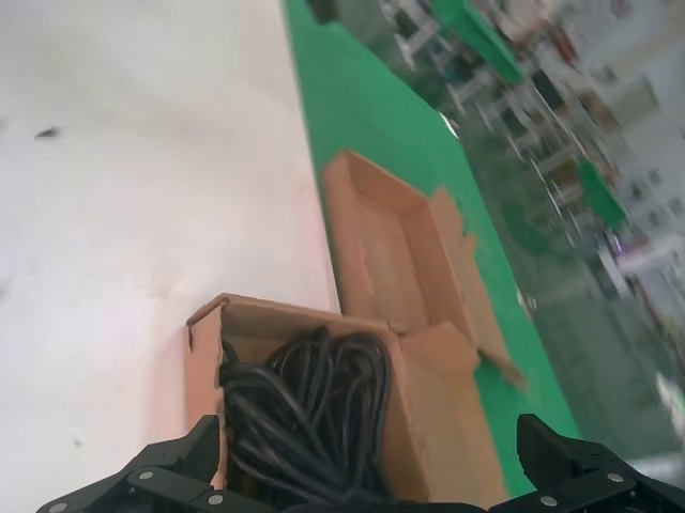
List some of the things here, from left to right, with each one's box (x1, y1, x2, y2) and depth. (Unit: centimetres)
- open cardboard box: [185, 294, 506, 508], 42.4 cm
- black cable bundle: [220, 328, 394, 510], 25.5 cm
- open cardboard box: [324, 151, 526, 387], 59.3 cm

